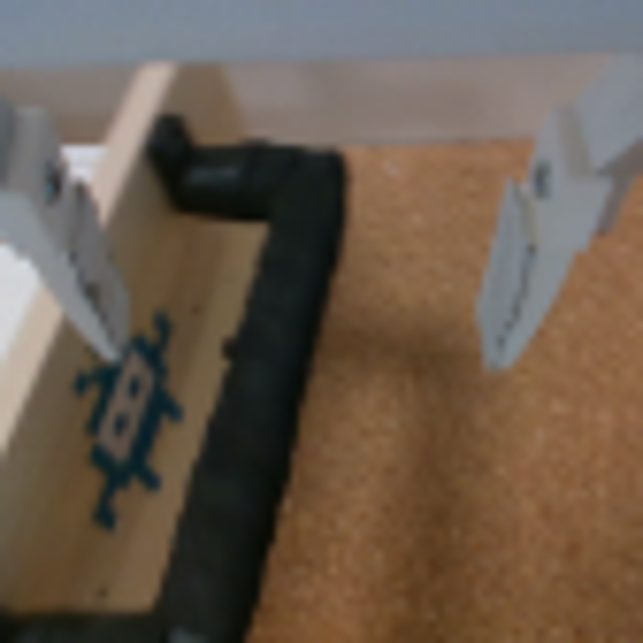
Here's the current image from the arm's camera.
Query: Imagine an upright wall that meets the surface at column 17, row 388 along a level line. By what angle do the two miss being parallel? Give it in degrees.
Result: 86 degrees.
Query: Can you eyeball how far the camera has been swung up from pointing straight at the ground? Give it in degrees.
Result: 36 degrees.
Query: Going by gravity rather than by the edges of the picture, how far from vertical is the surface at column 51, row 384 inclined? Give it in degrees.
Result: 1 degree.
